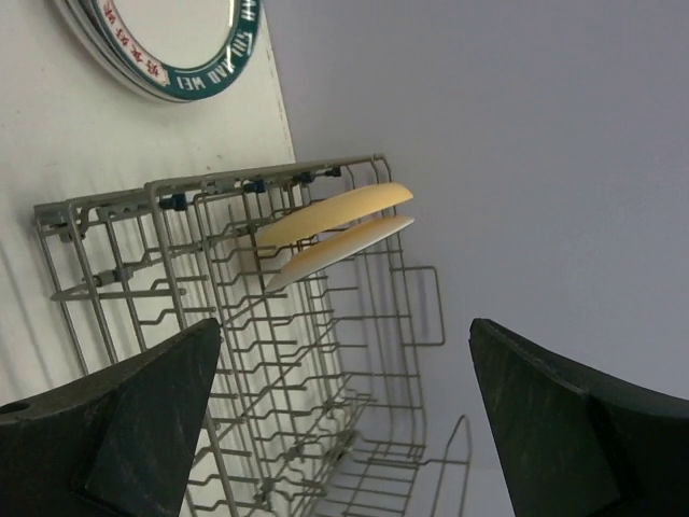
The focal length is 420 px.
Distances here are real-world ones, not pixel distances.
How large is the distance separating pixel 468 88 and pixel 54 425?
58.8 centimetres

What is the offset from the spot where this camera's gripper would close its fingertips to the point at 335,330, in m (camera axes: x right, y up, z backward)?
(-0.023, -0.097, -0.596)

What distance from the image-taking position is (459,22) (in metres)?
0.536

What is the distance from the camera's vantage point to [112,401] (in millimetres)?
81

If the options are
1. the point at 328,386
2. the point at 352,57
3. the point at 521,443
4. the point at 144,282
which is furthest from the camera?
the point at 328,386

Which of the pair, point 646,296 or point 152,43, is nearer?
point 152,43

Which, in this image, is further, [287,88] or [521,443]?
[287,88]

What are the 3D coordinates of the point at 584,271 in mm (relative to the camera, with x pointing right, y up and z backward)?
(316, -14, -567)

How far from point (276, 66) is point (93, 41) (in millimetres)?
333

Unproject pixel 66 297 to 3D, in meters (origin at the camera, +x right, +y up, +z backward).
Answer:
(-0.219, -0.028, -0.324)

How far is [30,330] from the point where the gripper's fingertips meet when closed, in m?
0.291

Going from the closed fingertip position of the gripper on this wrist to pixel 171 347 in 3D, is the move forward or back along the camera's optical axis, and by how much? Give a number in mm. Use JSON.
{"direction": "back", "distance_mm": 37}

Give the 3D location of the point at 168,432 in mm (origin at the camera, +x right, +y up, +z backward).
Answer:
(-46, -43, -106)

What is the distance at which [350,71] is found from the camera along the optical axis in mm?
605

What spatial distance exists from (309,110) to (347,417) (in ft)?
1.737

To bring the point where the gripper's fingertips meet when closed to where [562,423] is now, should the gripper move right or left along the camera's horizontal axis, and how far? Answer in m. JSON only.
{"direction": "right", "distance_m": 0.045}

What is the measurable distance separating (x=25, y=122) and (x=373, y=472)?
2.152ft

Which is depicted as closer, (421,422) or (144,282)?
(144,282)

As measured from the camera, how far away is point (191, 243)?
431 mm

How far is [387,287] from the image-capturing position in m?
0.686

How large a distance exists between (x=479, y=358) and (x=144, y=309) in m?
0.356

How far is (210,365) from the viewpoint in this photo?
0.453 feet

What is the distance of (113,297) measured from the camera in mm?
331

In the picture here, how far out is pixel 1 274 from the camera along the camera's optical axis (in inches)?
11.81

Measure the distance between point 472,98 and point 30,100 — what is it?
1.572ft

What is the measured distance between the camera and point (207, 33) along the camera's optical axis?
466 millimetres

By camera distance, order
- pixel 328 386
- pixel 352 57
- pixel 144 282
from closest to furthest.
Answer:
pixel 144 282 < pixel 352 57 < pixel 328 386
